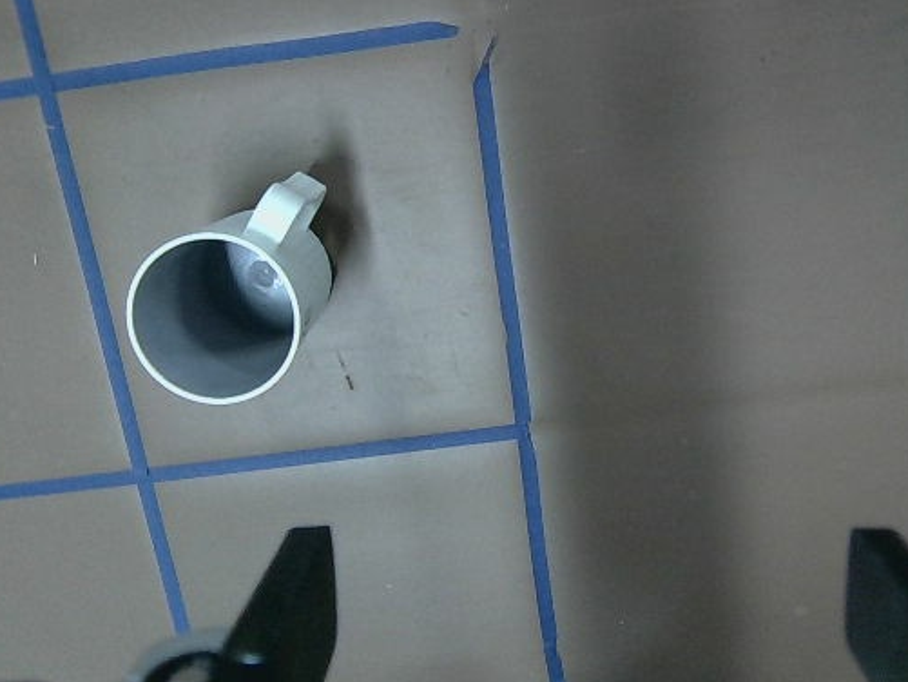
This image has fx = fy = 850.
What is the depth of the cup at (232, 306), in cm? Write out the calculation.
Physical size: about 11.3 cm
Opposite edges: (138, 358), (326, 256)
Size in pixels = sqrt((326 - 138)^2 + (358 - 256)^2) = 214 px
Depth = focal length * physical size / size in pixels = 850 * 11.3 / 214 = 44.9 cm
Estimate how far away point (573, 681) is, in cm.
55.3
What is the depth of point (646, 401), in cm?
50.6
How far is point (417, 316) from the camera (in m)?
0.493
